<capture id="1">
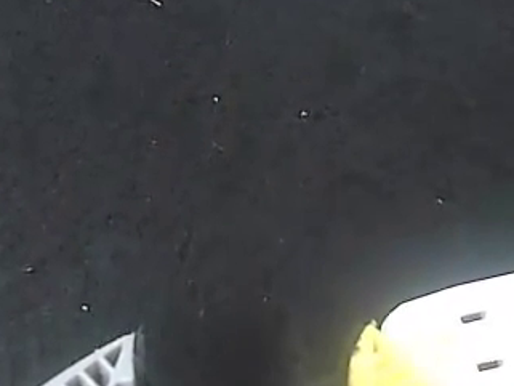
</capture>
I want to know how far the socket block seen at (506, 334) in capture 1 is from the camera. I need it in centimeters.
About 17 centimeters

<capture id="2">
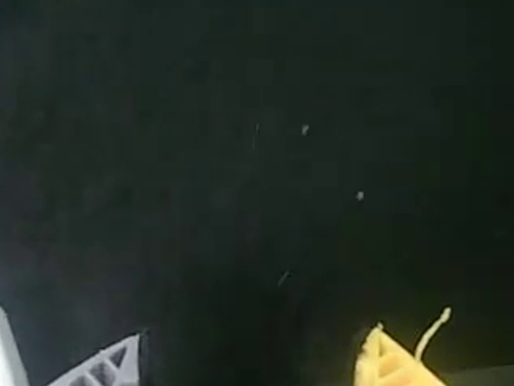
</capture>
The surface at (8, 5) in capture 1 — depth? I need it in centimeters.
About 23 centimeters

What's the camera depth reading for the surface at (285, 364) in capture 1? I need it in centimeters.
About 18 centimeters

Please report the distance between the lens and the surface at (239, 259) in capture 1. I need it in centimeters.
About 20 centimeters

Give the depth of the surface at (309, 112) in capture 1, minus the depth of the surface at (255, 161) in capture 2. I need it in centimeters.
6 centimeters

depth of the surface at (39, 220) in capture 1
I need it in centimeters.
About 20 centimeters

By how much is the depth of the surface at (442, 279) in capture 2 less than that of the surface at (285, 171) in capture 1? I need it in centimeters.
5 centimeters

